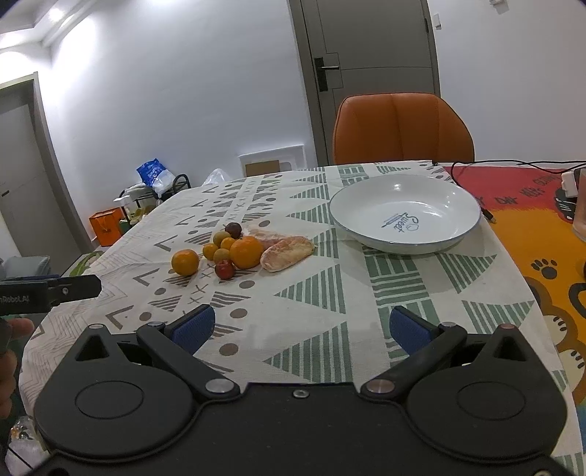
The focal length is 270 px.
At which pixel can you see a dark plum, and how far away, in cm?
(233, 230), 39.6 cm

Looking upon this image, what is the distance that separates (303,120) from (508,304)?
1703 mm

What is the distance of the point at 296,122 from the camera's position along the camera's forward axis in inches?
65.90

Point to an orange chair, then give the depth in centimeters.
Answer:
[403, 128], 79.5 centimeters

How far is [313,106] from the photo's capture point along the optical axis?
1.61m

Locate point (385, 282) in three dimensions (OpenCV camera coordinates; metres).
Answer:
(0.088, 0.042, 0.274)

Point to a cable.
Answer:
(526,162)

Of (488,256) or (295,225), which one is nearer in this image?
(488,256)

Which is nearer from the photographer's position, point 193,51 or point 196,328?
point 196,328

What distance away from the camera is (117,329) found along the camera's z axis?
269 mm

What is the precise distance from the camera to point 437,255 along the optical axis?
0.29 metres

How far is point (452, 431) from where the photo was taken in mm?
37

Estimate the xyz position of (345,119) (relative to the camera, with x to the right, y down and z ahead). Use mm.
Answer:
(137, -372, 762)

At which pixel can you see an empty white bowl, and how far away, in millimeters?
(405,214), 372 millimeters

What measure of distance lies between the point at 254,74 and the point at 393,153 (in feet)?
4.02

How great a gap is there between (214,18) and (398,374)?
2058 millimetres

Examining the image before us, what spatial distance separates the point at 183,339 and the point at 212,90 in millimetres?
1917

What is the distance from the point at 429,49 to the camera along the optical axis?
1291 millimetres

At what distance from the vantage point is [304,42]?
138.1 centimetres

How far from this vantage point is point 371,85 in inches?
58.66

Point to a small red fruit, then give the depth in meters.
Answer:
(224, 269), 0.320 meters

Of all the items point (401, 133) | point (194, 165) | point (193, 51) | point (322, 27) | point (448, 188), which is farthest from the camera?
point (194, 165)
